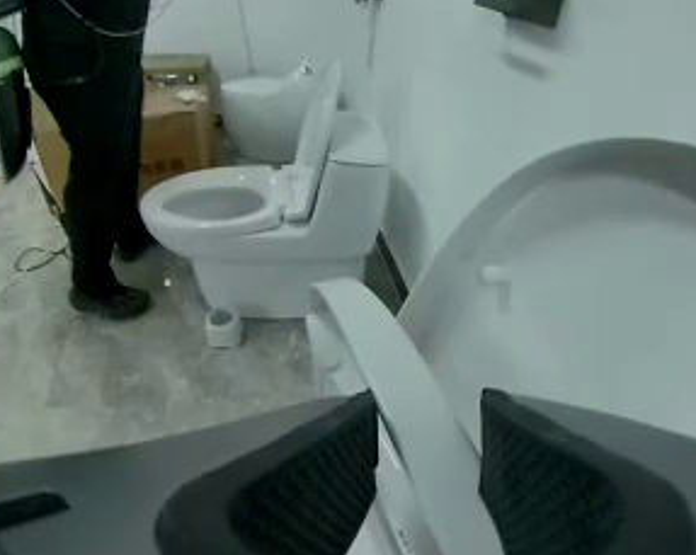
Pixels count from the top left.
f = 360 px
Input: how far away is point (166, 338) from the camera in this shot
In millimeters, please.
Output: Its depth is about 1219 mm.
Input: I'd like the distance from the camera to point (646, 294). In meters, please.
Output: Somewhere near 0.173 m.
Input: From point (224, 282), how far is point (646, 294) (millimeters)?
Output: Somewhere around 1173 mm.
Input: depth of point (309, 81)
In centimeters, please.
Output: Approximately 185.5 cm.
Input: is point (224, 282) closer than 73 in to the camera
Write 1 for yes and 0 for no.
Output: 1
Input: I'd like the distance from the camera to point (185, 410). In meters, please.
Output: Approximately 1.034 m.
